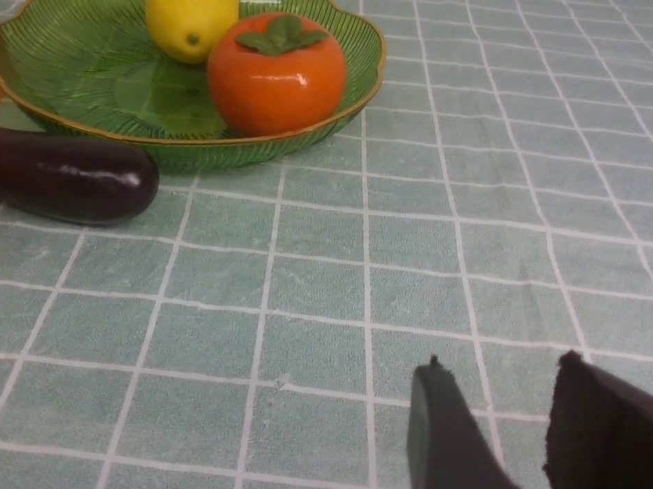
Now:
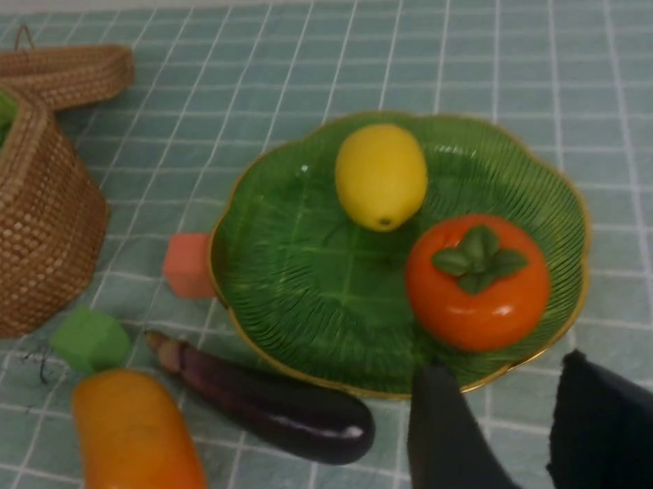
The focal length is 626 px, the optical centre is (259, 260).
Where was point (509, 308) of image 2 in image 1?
[308, 79]
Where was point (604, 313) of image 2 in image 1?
[396, 134]
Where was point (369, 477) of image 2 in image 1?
[145, 244]
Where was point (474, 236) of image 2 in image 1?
[278, 22]
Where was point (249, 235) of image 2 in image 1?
[39, 52]
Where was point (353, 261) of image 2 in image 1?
[155, 89]
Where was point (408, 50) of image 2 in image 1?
out of view
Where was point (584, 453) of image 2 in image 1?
on the gripper
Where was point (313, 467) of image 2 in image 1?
[79, 238]
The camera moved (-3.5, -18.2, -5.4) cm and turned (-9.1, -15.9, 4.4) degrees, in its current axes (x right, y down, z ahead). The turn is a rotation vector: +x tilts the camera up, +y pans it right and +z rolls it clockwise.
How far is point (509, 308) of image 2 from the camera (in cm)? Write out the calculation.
In image 1: (308, 79)
Lens distortion: small
Without the rotation = (308, 79) rotated by (9.1, 15.9, -4.4) degrees = (481, -62)
Disparity in y = -62 - 308 = -370 px
Pixels from centre = -62 - 260 = -322 px
Depth = (focal length * move down - pixels from centre * move ahead) / disparity = (626 * (-18.2) - (-322) * (-5.4)) / (-370) = (-11393.2 - 1738.8) / (-370) = -13132 / (-370) = 35.5 cm
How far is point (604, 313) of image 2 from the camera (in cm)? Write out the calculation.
In image 1: (396, 134)
Lens distortion: small
Without the rotation = (396, 134) rotated by (9.1, 15.9, -4.4) degrees = (592, -14)
Disparity in y = -14 - 313 = -327 px
Pixels from centre = -14 - 260 = -274 px
Depth = (focal length * move down - pixels from centre * move ahead) / disparity = (626 * (-18.2) - (-274) * (-5.4)) / (-327) = (-11393.2 - 1479.6) / (-327) = -12872.8 / (-327) = 39.4 cm
